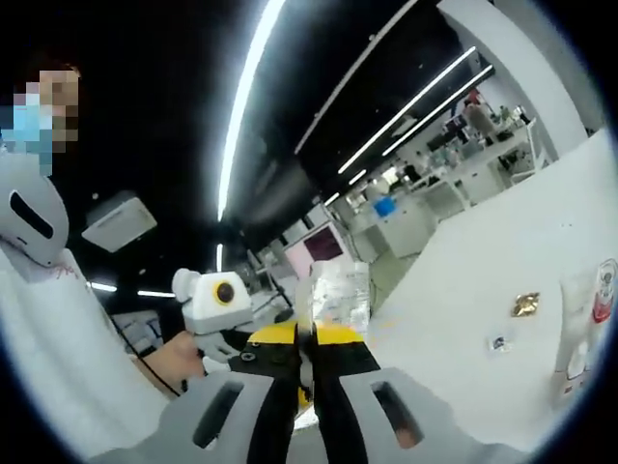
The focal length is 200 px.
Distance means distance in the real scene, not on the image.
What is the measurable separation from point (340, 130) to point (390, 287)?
3.17 meters

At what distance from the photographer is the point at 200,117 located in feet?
5.76

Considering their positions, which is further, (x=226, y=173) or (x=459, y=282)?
(x=226, y=173)

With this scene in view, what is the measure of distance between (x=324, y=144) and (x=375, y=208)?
1919 millimetres

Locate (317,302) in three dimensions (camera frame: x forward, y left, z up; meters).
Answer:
(0.108, -0.006, -0.038)

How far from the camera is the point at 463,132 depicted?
3116mm

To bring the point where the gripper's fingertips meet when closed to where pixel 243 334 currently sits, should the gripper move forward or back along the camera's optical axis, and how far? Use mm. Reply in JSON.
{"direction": "forward", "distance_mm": 68}

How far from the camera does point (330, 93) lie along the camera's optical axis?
2528mm

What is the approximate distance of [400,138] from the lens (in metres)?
4.84

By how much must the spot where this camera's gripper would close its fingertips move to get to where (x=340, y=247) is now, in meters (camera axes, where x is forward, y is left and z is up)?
(0.603, -0.113, -0.001)

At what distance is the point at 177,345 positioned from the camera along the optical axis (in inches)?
7.33

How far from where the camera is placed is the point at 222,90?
160.2 cm

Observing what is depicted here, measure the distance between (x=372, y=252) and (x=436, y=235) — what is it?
286.9 cm

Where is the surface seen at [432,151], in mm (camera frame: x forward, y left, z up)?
(4335, -3323, 2135)

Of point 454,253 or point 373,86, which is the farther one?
point 373,86

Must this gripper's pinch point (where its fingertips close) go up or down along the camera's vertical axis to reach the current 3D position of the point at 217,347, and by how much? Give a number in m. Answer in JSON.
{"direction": "down", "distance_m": 0.053}

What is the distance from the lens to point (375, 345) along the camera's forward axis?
494mm

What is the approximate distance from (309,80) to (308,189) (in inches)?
98.85

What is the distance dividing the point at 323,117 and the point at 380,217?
2011mm

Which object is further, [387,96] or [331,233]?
[387,96]

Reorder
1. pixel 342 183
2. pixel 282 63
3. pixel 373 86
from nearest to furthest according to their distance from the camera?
pixel 282 63
pixel 373 86
pixel 342 183

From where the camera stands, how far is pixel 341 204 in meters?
5.71

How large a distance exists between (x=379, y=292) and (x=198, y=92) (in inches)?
124.69

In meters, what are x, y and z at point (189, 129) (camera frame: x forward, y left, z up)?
(1.802, 1.294, 1.152)

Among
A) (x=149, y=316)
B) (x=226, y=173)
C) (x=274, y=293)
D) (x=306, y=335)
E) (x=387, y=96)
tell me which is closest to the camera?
(x=306, y=335)

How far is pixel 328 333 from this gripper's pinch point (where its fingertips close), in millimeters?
35

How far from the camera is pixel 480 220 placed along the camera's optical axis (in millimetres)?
668
